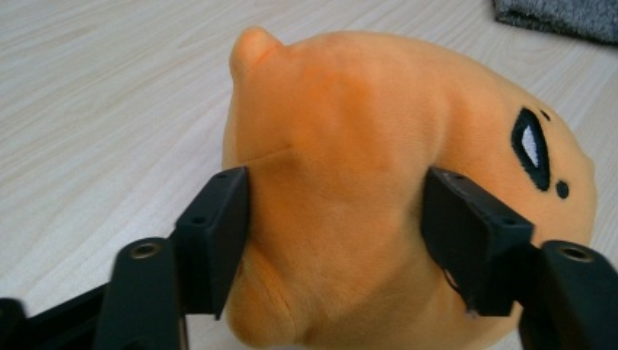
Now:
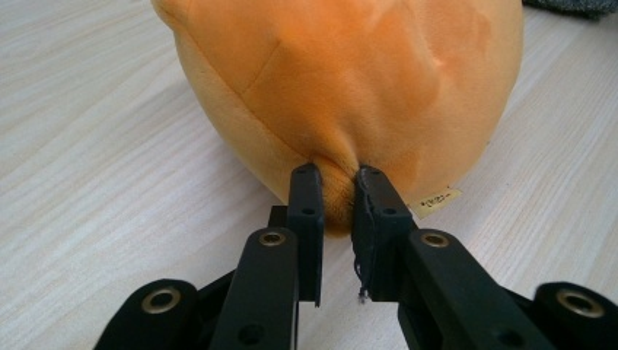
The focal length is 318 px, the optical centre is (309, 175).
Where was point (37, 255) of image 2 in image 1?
hidden
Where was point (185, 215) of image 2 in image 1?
hidden
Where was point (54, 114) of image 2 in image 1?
[120, 173]
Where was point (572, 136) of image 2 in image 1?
out of view
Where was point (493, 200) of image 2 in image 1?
hidden
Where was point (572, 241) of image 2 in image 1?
out of view
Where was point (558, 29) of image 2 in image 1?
[599, 61]
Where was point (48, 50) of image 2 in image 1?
[106, 104]
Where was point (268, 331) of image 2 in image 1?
on the gripper
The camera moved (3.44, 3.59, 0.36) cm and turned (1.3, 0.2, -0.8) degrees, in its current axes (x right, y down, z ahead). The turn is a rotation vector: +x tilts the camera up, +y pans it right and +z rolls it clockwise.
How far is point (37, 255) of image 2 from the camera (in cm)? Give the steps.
Match in image 1: hidden, so can't triangulate
Estimated depth ≈ 14.0 cm
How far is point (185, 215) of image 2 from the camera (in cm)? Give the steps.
Match in image 1: hidden, so can't triangulate
Estimated depth ≈ 15.6 cm
